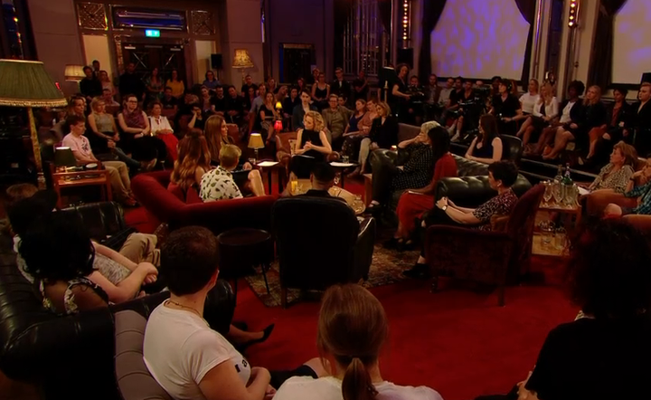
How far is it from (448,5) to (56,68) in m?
8.86

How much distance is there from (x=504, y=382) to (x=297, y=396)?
1865mm

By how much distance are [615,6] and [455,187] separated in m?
5.39

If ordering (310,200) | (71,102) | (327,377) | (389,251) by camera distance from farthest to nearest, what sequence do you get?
(71,102) → (389,251) → (310,200) → (327,377)

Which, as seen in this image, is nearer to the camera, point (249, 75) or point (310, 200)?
point (310, 200)

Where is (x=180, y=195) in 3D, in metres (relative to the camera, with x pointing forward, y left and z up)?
(4.10, 1.25, 0.04)

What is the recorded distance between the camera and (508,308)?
343 centimetres

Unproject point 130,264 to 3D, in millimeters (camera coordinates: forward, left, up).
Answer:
(2822, 1156, -384)

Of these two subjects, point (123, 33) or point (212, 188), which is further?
point (123, 33)

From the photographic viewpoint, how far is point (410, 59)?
37.2 feet

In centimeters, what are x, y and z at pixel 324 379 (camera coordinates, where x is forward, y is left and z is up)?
(118, 0, -45)

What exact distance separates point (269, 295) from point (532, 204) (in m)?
2.02

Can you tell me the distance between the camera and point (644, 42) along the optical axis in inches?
275

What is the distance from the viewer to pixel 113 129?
706cm

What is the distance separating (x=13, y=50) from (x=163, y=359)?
1097 cm

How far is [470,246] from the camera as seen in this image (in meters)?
3.43

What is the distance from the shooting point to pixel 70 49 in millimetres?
10500

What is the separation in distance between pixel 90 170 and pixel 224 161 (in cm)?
258

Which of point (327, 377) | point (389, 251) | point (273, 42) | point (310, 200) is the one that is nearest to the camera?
point (327, 377)

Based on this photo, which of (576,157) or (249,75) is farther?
(249,75)

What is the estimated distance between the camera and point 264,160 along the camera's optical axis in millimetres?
6133

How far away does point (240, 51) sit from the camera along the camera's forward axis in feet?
37.6

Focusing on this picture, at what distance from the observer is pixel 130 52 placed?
38.1ft
